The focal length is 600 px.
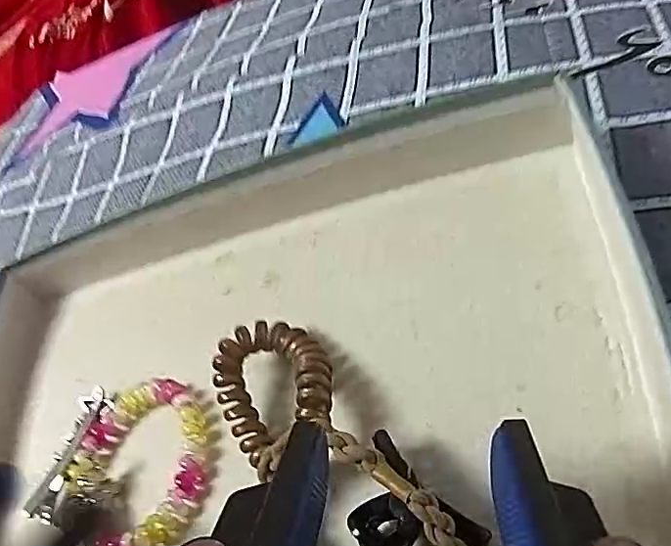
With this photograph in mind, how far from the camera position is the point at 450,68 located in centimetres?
27.0

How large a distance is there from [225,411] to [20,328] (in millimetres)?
165

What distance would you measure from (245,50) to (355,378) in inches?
10.21

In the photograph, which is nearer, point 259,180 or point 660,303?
point 660,303

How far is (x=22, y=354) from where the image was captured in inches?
11.16

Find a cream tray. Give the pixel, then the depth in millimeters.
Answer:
[480,248], 204 millimeters

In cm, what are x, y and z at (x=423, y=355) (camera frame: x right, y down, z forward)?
(2.8, 2.6, 19.0)

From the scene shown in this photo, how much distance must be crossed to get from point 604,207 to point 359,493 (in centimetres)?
11.6

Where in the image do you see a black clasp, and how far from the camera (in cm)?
(388, 526), 14.6 cm

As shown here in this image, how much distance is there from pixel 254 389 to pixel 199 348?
37mm

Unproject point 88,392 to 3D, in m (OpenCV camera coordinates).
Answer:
(-0.110, 0.052, 0.248)

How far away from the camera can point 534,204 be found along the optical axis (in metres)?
0.20

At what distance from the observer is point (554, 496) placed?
86mm

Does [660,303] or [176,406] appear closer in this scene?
[660,303]

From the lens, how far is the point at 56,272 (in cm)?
28.6

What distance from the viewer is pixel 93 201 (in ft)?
1.14

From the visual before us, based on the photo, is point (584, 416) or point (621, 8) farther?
point (621, 8)

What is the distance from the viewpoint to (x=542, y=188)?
20.8 cm

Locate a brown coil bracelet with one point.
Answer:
(313, 375)

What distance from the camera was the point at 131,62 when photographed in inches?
18.11
